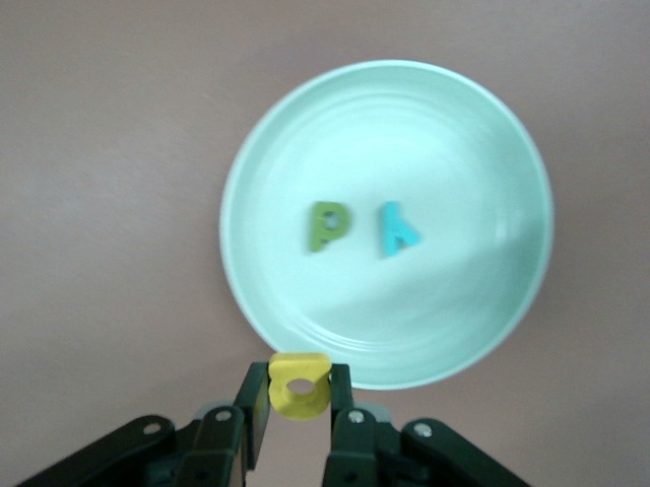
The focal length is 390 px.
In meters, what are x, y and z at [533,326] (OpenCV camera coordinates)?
(0.144, 0.057, 0.273)

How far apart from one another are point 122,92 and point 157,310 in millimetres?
142

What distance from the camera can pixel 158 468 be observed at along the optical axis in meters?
0.10

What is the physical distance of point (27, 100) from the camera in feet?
0.79

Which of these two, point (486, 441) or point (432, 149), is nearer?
point (432, 149)

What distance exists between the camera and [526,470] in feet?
0.95

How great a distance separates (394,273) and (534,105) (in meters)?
0.14

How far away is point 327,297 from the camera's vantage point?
26.0cm

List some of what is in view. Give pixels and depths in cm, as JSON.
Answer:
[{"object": "green plate", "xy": [458, 303], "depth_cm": 26.2}]

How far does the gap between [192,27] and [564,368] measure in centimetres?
33.8

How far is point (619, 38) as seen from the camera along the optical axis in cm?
24.6

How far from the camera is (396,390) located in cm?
27.9

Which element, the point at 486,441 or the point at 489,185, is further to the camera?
the point at 486,441

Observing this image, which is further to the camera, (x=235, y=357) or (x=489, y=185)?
(x=235, y=357)

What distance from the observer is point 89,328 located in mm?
265

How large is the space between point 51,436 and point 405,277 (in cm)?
27.3

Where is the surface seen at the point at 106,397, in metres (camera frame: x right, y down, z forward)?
(-0.155, 0.107, 0.273)

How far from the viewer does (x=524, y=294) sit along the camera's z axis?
0.812 feet
